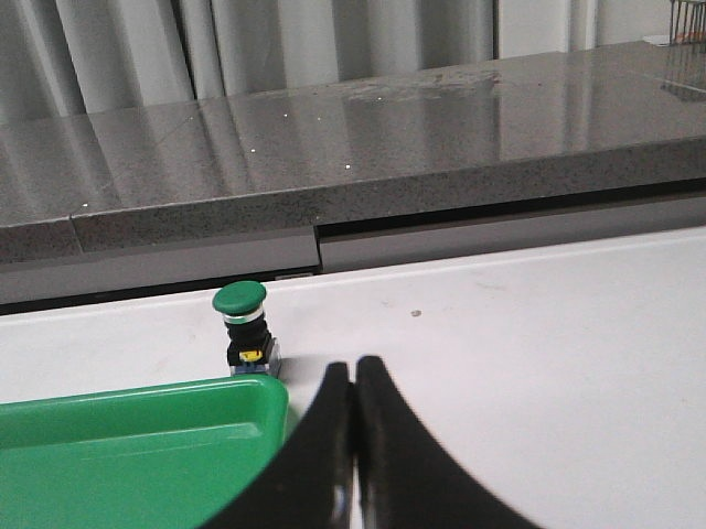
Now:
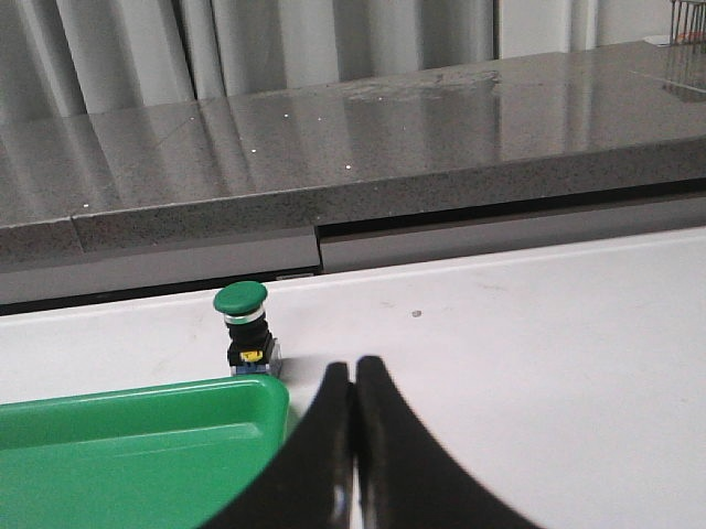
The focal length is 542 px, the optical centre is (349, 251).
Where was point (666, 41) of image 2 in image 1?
[666, 41]
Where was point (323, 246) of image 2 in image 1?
[323, 245]
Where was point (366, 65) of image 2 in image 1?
[366, 65]
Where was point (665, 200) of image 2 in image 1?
[665, 199]
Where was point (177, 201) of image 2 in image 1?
[176, 200]
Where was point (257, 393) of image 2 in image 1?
[256, 393]
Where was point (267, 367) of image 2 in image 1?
[266, 367]
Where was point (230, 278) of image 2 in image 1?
[228, 278]
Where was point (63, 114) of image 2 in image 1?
[62, 113]
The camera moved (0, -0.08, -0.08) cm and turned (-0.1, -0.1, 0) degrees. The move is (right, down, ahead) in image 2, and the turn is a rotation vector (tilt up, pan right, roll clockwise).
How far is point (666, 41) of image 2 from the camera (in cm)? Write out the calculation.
Match in image 1: (666, 41)
Lens distortion: small
With the camera's turn undone = (666, 41) rotated by (0.1, 0.1, 0) degrees = (667, 40)
Parallax in x = 667 - 666 = 1 px, too small to triangulate
Depth by eye ≈ 99.1 cm
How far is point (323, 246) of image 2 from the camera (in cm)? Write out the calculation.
Match in image 1: (323, 245)
Lens distortion: small
With the camera's turn undone = (323, 245) rotated by (0.1, 0.1, 0) degrees = (324, 244)
Parallax in y = 244 - 246 = -2 px, too small to triangulate
Depth by eye ≈ 55.2 cm
